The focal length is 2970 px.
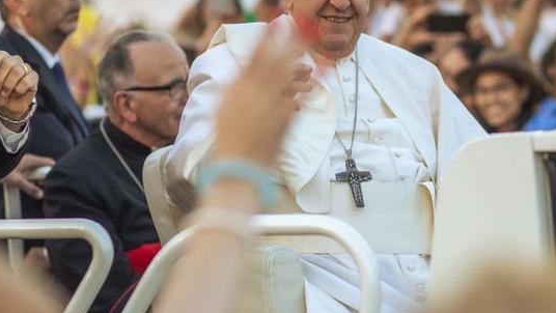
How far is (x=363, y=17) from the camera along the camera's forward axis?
9833mm

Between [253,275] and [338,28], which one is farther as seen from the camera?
[338,28]

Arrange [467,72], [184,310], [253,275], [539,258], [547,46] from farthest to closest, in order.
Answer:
[547,46] > [467,72] > [253,275] > [539,258] > [184,310]

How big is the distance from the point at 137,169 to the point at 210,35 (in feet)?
20.8

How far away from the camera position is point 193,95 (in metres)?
9.22

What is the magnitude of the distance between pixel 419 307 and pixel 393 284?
1.66 feet

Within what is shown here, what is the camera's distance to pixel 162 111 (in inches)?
462

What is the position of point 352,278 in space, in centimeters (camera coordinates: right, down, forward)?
(21, 34, 838)

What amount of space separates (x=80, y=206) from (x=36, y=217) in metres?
1.00

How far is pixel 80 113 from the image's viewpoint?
13.0 m

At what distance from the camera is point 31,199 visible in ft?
37.9

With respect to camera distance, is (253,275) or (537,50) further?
(537,50)

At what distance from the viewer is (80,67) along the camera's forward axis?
827 inches

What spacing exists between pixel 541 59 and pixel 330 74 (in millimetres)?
9420

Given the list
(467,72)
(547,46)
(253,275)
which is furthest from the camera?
(547,46)

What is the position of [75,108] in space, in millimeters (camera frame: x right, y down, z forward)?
(-885, -210, 12962)

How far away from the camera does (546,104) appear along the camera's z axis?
15.7 m

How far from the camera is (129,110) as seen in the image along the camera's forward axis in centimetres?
1170

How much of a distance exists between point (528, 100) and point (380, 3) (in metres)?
6.73

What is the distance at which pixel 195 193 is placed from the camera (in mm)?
8794

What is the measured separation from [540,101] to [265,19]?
3.93 meters

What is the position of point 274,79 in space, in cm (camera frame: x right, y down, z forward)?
(0, -10, 370)

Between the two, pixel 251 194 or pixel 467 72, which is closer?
pixel 251 194
